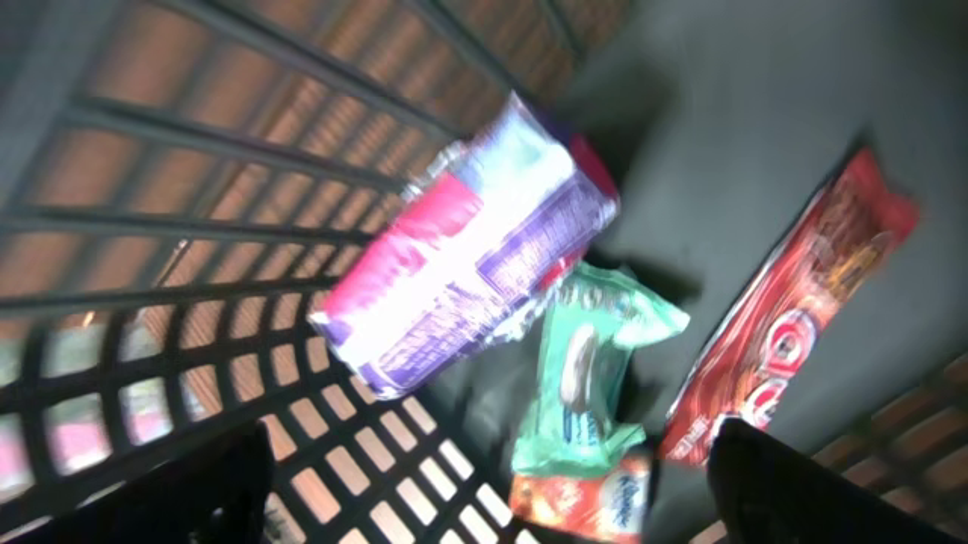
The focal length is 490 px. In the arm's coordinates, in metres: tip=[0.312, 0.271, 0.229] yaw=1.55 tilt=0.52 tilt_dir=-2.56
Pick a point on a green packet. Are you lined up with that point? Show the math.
Green packet: at (610, 318)
Where the gripper would land: (586, 327)
Offset right in the picture ≈ 0.012 m
Offset up in the picture ≈ 0.005 m
Picture right, in the arm's axes = (cos(yaw), sin(yaw)) = (cos(1.55), sin(1.55)) = (0.021, 1.000)
Picture up, in the arm's axes = (-sin(yaw), cos(yaw)) = (-1.000, 0.021)
Move = offset right × picture right + offset up × picture up = 0.012 × (0.021, 1.000) + 0.005 × (-1.000, 0.021) = (-0.005, 0.012) m
Goal = tip + move = (0.312, 0.271) + (-0.005, 0.012) = (0.307, 0.283) m
Distance to move = √((-0.005)² + 0.012²) = 0.013 m
Lined up (within 0.02 m)? 0.013 < 0.02, so yes
